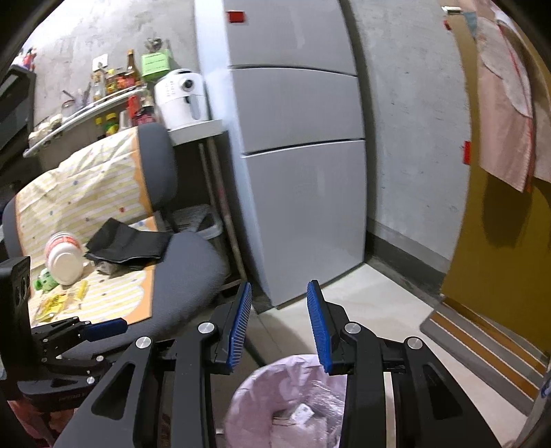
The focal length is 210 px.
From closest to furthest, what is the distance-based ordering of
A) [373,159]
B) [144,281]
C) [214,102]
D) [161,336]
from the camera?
[161,336], [144,281], [214,102], [373,159]

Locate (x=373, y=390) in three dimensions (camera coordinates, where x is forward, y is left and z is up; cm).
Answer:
(4.6, -2.9, -4.6)

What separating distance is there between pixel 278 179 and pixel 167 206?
1.135 feet

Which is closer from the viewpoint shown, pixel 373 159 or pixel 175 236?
pixel 175 236

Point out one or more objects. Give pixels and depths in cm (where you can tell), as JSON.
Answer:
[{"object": "green scrap", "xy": [47, 281]}, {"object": "white cup", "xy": [65, 258]}, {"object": "flat black pouch", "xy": [127, 243], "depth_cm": 43.8}, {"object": "grey refrigerator", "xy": [303, 172], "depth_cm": 66.7}]

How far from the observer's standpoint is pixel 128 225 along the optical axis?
491mm

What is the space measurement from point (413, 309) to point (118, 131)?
4.999 feet

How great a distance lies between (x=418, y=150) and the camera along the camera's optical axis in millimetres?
620

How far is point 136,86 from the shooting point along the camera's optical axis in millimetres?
569

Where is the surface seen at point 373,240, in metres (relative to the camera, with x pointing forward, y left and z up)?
(1.006, -0.486, -0.029)

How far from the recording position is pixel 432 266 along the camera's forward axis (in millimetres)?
717

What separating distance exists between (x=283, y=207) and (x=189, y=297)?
0.457 m

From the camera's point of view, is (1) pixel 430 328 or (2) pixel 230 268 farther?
(2) pixel 230 268

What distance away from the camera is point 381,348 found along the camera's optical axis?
0.208ft

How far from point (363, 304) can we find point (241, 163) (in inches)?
27.88

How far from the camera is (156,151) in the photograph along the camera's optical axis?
0.506m

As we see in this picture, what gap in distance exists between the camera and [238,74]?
0.458 metres

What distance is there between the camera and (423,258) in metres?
0.752
